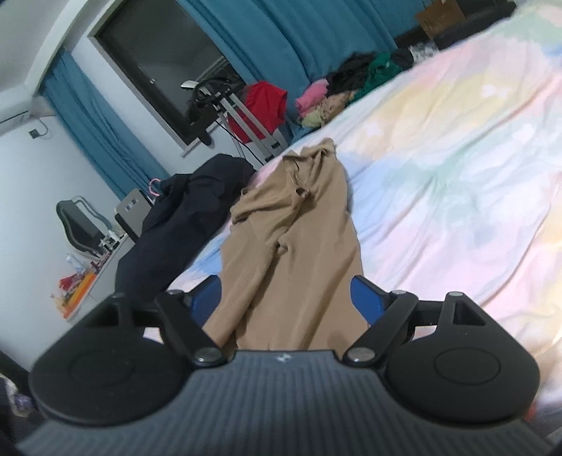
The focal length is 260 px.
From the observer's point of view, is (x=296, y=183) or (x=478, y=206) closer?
(x=478, y=206)

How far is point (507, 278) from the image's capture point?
162 mm

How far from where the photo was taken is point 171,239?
60.6 centimetres

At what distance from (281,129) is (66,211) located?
1790mm

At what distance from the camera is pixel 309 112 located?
1.47m

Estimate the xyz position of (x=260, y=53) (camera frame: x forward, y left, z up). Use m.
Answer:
(1.451, 0.171, 1.079)

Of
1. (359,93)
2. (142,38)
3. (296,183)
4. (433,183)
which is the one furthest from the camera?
(142,38)

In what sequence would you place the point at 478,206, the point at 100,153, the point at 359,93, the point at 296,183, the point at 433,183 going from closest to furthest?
the point at 478,206, the point at 433,183, the point at 296,183, the point at 359,93, the point at 100,153

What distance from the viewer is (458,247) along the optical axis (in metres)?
0.22

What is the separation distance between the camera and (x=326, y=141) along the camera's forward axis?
52.5 centimetres

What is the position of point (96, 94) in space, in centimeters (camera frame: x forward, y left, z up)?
(163.4, 167.5, 109.8)

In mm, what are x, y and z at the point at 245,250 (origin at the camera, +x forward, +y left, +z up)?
(450, 72, -55)

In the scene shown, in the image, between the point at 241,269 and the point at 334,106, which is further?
the point at 334,106

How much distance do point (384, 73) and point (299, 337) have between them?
1.32m

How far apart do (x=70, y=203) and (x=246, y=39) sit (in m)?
1.84

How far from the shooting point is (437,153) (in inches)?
14.16

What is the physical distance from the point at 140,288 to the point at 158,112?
183.4 centimetres

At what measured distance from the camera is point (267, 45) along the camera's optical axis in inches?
56.08

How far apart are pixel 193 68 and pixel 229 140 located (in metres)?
0.69

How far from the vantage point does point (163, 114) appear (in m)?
1.91

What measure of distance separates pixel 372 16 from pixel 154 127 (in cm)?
189.3

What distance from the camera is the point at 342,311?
0.27 m

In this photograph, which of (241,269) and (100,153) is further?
(100,153)
